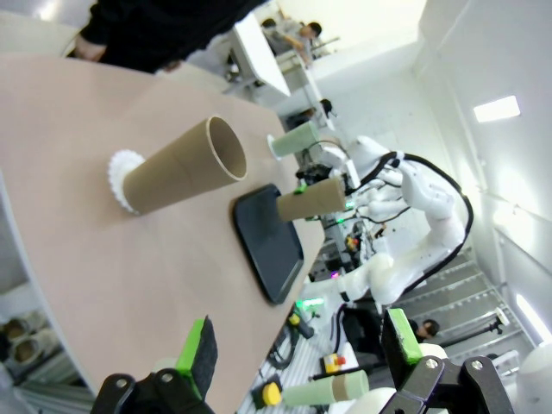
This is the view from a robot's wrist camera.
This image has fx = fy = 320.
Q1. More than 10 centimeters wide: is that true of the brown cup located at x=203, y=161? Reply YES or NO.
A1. NO

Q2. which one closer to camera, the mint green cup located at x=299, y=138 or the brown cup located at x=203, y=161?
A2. The brown cup sits closer.

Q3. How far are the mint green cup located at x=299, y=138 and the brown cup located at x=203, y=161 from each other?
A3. The distance is about 28.7 inches.

